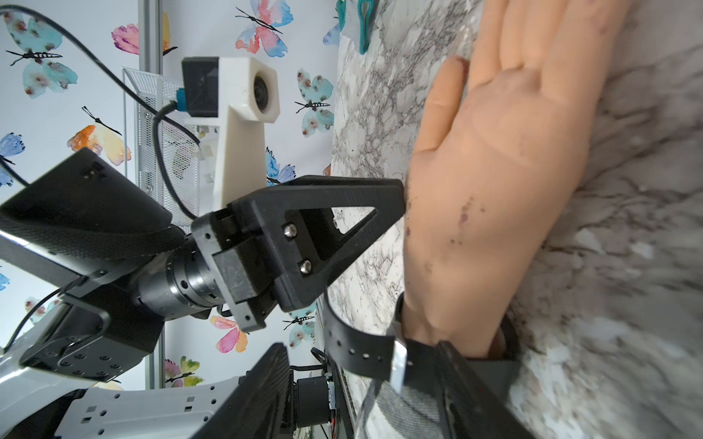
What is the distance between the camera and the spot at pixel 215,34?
56.0 centimeters
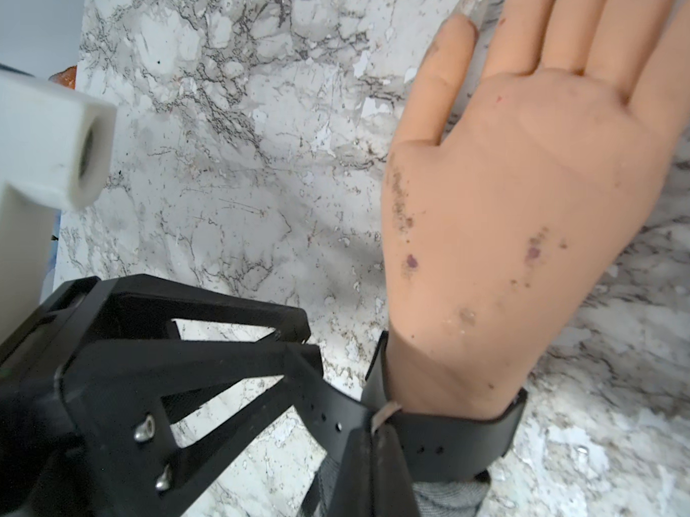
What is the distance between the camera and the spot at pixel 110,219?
36.8 centimeters
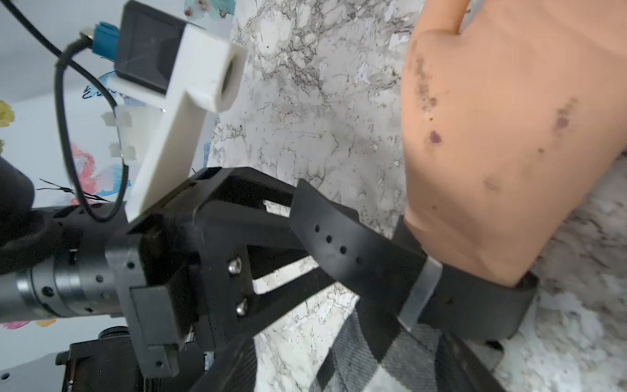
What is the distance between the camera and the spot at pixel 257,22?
43.4 centimeters
